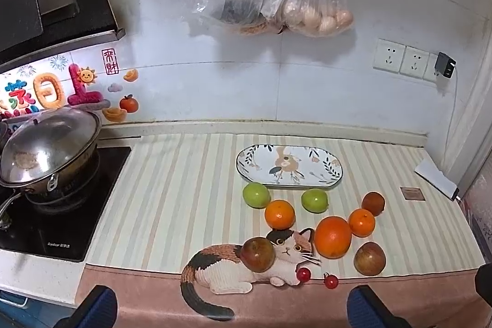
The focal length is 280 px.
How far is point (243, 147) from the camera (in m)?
0.800
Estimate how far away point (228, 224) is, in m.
0.618
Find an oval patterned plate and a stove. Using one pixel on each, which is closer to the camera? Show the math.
Oval patterned plate: pixel (288, 165), depth ≈ 73.4 cm
Stove: pixel (42, 210), depth ≈ 63.3 cm
Depths: 63.3 < 73.4
Answer: stove
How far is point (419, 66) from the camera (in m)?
0.613
